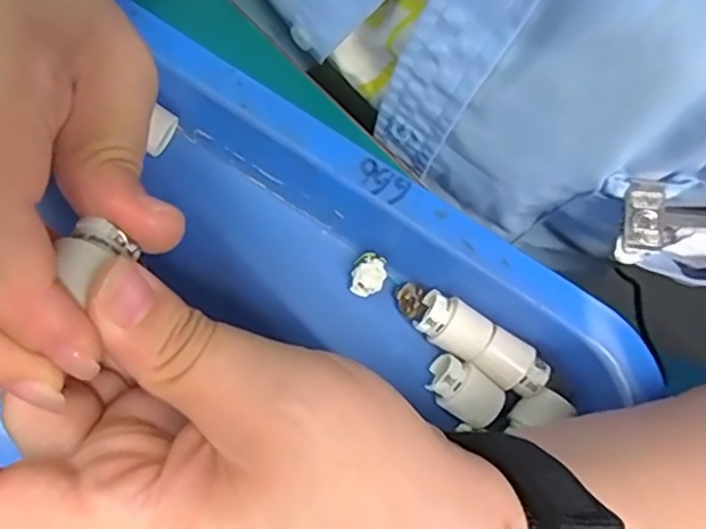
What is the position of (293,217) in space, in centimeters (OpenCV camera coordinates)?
(-2.8, -2.1, 29.0)

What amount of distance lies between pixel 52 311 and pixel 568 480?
0.435 ft

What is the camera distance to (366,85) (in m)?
0.269

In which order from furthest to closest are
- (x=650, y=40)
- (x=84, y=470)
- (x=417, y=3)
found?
(x=417, y=3)
(x=650, y=40)
(x=84, y=470)

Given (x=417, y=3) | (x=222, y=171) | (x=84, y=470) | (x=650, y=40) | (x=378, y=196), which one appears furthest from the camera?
(x=222, y=171)

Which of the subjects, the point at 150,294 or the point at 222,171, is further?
the point at 222,171

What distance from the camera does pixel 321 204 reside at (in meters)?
0.275

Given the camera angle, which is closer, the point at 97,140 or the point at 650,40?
the point at 97,140

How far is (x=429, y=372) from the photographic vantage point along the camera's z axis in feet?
0.946

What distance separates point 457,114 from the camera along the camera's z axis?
24.2cm

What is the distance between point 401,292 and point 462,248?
0.128 feet

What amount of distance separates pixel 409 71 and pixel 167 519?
17.5 centimetres

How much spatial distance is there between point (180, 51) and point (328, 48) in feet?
0.196

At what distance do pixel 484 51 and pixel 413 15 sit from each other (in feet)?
0.098

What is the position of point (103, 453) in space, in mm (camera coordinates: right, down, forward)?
(-55, 42, 138)

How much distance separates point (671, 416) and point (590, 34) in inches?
5.10

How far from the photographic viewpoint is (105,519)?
0.126 m

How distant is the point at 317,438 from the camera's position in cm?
13.5

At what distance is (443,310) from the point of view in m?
0.274

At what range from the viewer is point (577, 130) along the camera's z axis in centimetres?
22.1

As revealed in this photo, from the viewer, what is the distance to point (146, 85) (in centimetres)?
16.6

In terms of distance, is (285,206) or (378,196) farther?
(285,206)

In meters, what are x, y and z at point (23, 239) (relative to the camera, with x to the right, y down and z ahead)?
(-0.066, -0.005, 0.121)
